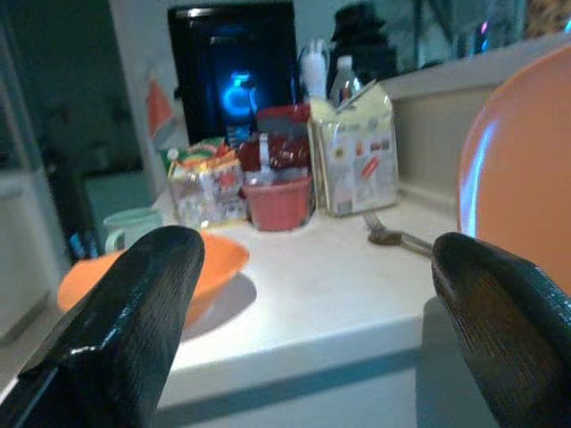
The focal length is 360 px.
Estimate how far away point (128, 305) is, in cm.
6.3
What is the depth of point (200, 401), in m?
0.323
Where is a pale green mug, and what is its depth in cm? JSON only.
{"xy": [129, 225], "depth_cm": 49.9}
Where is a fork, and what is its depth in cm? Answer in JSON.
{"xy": [381, 235], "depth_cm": 53.8}
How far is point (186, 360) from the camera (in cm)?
31.6
